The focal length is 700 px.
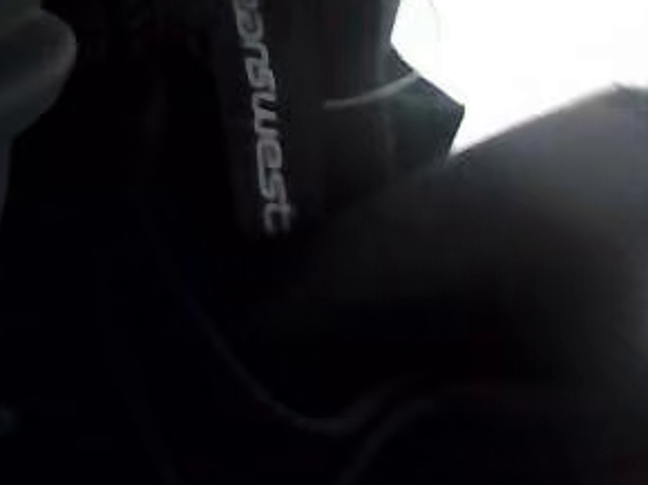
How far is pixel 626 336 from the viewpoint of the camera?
124 millimetres

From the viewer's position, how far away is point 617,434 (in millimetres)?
117

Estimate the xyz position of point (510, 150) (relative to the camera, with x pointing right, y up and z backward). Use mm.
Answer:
(30, 15, -128)

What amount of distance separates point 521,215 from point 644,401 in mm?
33

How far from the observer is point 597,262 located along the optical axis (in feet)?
0.399

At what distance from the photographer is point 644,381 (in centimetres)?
12.2

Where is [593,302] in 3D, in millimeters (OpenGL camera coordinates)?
(41, -9, -123)

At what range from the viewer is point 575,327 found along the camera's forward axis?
0.405ft

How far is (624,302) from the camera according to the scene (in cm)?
12.3

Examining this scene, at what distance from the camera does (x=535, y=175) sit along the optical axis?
12.4cm

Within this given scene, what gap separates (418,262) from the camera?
12.6cm

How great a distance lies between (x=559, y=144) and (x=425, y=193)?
0.83 inches

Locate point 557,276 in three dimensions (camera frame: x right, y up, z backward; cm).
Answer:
(3.5, -0.5, -12.2)

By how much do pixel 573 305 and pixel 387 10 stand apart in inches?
2.98

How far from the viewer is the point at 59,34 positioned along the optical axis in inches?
2.71
